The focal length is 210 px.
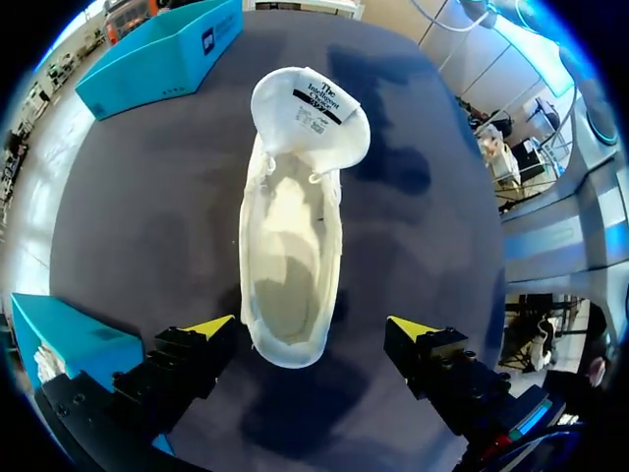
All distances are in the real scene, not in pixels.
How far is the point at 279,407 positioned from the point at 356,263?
0.691 ft

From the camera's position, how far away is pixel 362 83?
0.32 meters

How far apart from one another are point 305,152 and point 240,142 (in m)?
0.15

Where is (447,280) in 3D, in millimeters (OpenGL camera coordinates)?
(204, -60, -263)

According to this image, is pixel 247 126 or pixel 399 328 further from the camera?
pixel 247 126

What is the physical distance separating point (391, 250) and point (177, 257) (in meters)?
0.27

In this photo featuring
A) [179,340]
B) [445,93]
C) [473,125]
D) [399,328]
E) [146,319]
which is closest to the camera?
[179,340]

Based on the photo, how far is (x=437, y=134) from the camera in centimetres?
32.6

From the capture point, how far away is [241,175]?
245 millimetres

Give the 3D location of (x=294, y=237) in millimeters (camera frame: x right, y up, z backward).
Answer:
(-20, 4, -226)

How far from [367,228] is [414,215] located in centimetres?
8.2

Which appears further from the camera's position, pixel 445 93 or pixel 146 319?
pixel 445 93

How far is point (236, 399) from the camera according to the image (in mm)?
190

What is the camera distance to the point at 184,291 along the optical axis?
207mm

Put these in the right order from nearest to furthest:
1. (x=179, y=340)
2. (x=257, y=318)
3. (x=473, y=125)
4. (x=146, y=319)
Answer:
(x=179, y=340) → (x=257, y=318) → (x=146, y=319) → (x=473, y=125)

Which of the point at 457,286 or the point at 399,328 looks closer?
the point at 399,328

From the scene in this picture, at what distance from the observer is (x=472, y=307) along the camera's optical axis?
0.26m

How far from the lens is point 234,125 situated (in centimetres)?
26.0

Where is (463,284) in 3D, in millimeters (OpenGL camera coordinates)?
(244, -71, -267)

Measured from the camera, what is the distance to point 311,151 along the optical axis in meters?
0.15

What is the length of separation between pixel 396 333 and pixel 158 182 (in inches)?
12.53

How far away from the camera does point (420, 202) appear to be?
28.0cm

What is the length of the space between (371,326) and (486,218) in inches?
12.74
